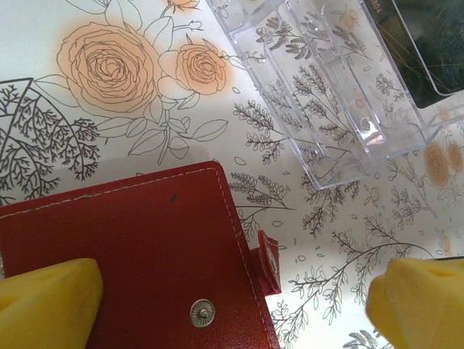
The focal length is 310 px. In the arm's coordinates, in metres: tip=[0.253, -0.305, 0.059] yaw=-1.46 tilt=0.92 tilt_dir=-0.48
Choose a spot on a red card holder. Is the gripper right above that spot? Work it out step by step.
Red card holder: pixel (162, 234)
Spot straight below the gripper: (215, 267)
Offset right in the image ~ -0.020 m
Offset up in the image ~ 0.012 m
Image right, in the arm's axes = (cos(yaw), sin(yaw)) = (cos(-1.46), sin(-1.46)) = (0.111, -0.994)
Image up, in the arm's axes = (-sin(yaw), cos(yaw)) = (0.994, 0.111)
Move = offset right * image right + offset up * image up = -0.020 * (0.111, -0.994) + 0.012 * (0.994, 0.111) = (0.010, 0.021) m
Target = tip + move = (0.253, -0.305) + (0.010, 0.021) = (0.263, -0.284) m
Distance to move = sqrt(0.010**2 + 0.021**2) = 0.023 m
Lined up (within 0.02 m)? 0.023 >= 0.02, so no
